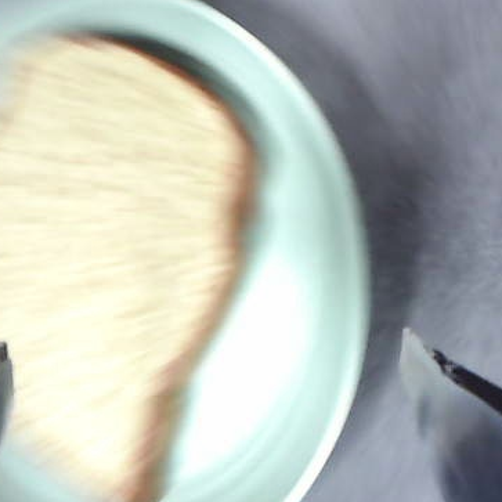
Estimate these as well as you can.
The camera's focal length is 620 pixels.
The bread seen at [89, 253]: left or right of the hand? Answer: For the bread seen at [89, 253], it's left.
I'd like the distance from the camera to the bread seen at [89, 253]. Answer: 8.5 inches.
